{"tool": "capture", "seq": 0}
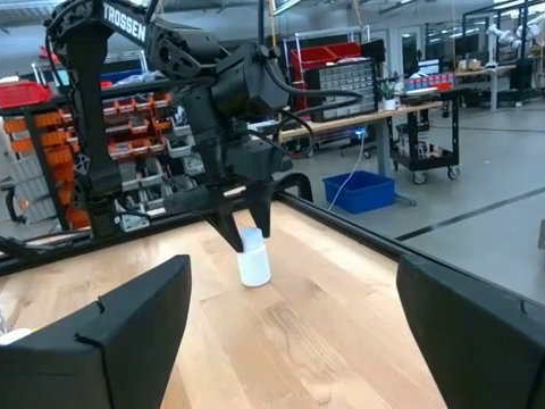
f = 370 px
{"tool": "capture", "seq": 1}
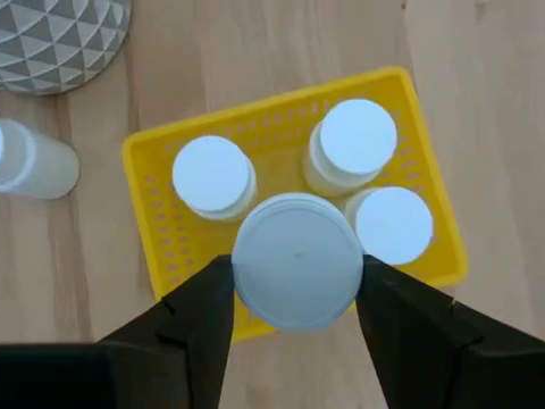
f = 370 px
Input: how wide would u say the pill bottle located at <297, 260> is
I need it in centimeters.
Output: That'd be about 3.4 centimeters.
